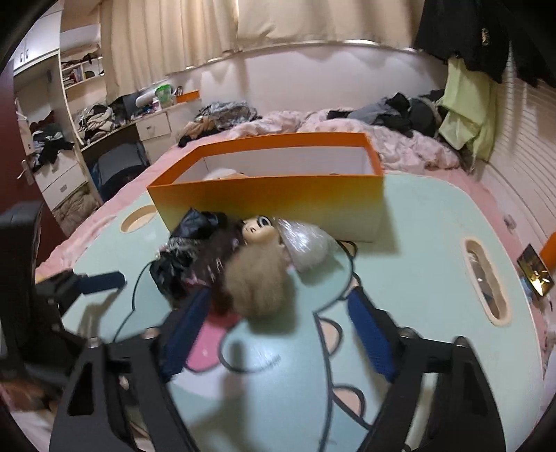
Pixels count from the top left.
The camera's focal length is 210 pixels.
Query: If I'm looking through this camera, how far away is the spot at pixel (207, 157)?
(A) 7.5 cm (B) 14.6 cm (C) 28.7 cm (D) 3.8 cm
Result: (C) 28.7 cm
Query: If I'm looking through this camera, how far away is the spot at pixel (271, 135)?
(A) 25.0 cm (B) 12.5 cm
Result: (A) 25.0 cm
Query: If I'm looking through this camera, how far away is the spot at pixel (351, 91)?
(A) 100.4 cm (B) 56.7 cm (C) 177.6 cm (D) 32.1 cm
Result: (A) 100.4 cm
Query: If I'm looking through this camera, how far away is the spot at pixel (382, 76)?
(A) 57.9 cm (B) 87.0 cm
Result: (B) 87.0 cm
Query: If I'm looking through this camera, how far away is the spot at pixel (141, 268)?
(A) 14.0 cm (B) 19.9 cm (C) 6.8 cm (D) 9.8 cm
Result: (B) 19.9 cm
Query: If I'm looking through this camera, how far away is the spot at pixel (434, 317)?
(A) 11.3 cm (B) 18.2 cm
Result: (A) 11.3 cm
